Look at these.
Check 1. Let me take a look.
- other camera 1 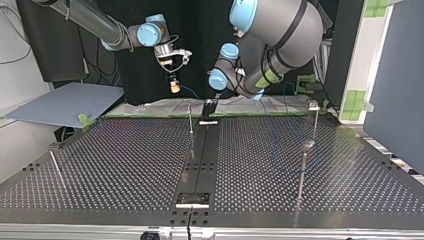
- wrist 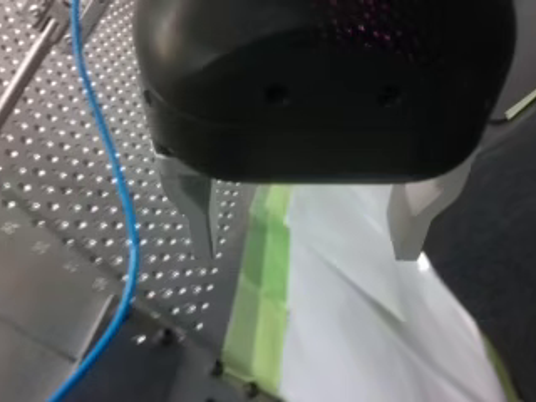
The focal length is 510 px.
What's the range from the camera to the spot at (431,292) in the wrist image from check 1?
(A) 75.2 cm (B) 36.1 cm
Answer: A
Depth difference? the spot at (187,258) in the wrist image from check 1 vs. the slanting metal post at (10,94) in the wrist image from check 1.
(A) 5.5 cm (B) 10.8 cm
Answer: B
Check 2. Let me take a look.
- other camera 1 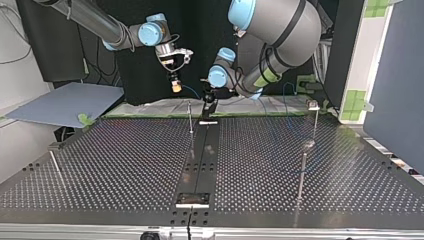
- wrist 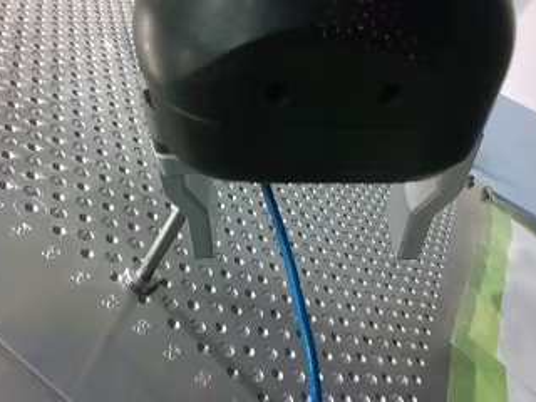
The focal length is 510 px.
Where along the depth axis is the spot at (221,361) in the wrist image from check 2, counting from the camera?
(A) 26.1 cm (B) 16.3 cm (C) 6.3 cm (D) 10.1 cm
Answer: A
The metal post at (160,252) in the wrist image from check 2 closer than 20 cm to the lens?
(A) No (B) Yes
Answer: A
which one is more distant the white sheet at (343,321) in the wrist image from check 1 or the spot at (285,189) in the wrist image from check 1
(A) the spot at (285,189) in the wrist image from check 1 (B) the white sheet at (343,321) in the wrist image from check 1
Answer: A
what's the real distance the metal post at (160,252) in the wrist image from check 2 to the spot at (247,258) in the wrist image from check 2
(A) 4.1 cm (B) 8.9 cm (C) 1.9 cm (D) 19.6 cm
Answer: B
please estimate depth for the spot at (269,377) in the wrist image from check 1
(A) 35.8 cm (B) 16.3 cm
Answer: A
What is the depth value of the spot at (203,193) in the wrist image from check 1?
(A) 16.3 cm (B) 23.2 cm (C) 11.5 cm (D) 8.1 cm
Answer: A
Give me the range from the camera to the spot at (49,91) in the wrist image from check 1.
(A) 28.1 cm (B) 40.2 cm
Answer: B
